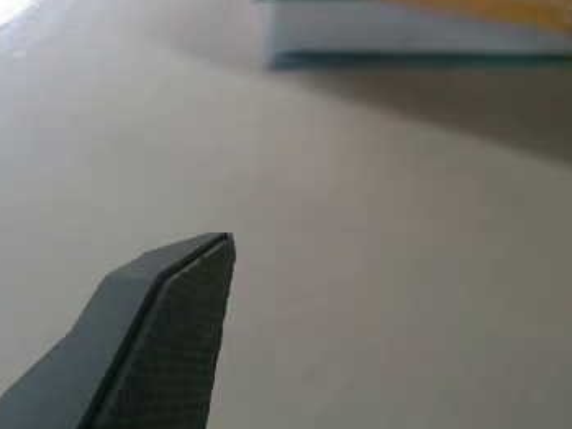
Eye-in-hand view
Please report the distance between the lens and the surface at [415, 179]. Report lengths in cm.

roughly 20.7 cm

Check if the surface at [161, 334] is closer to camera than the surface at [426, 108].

yes

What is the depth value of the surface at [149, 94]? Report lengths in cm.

roughly 23.6 cm

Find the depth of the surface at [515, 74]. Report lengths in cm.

roughly 22.9 cm

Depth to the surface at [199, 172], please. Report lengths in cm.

roughly 21.6 cm

